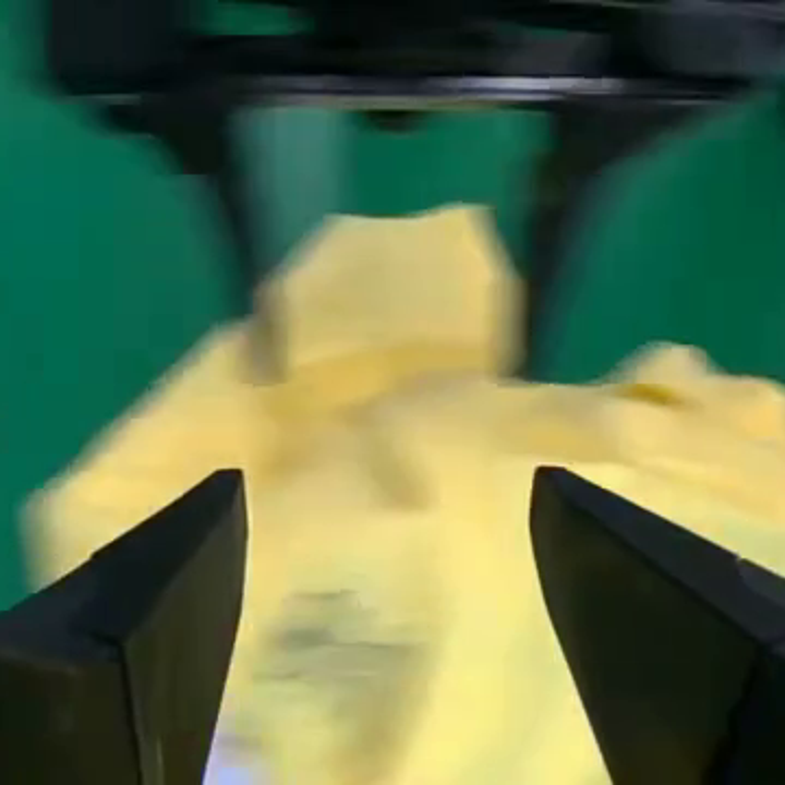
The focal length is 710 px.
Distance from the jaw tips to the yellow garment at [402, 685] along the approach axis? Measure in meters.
0.047 m
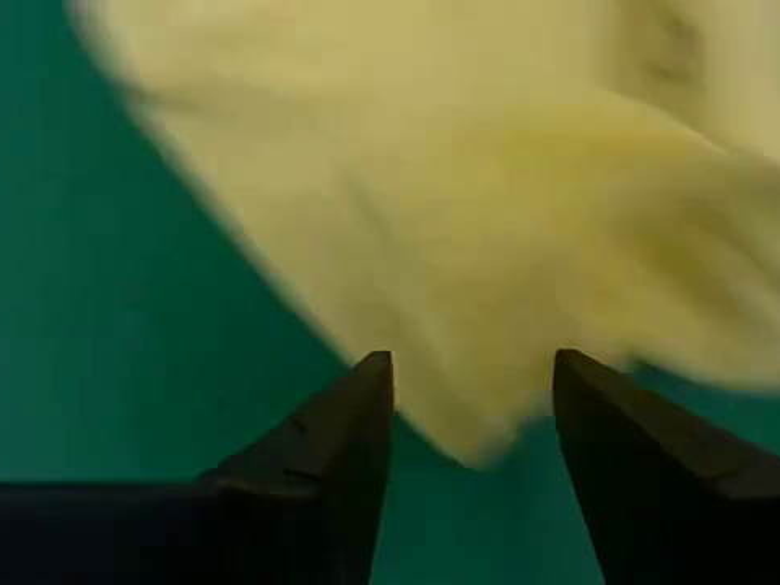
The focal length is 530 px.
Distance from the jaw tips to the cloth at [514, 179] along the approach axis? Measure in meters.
0.042 m
